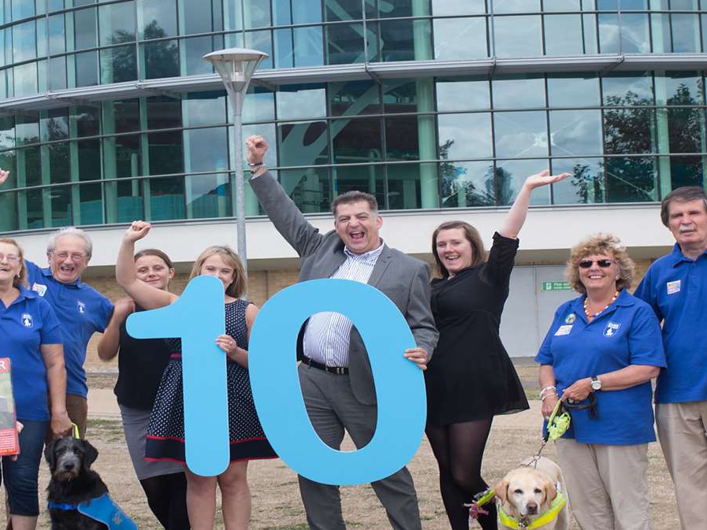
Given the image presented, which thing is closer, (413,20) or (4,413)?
(4,413)

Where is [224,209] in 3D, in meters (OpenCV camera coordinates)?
(-3.36, -1.44, 31.01)

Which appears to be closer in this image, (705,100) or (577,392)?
(577,392)

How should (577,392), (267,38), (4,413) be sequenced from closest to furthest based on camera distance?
(4,413) < (577,392) < (267,38)

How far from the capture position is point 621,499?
619cm

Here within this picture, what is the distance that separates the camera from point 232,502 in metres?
6.48

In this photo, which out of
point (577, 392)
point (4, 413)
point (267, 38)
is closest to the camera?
point (4, 413)

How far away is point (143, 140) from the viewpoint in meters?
31.4

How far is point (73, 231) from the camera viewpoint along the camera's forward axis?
707 centimetres

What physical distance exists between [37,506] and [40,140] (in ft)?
89.5

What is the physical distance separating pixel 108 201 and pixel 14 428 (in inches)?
1111

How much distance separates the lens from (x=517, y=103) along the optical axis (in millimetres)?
31405

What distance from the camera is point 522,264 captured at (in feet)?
108

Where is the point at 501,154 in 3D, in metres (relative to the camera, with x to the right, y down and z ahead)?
(3.70, -2.79, 31.17)

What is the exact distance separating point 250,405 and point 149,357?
0.70m

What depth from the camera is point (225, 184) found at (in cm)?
3103

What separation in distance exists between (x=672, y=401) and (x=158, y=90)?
26088mm

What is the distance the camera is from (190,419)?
6274 mm

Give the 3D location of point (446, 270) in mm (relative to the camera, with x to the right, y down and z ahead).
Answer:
(515, 33, 6854)

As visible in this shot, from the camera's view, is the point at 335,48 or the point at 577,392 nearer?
the point at 577,392

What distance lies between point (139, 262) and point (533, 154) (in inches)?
995

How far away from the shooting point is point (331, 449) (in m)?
6.37

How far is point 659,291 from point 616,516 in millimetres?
1187
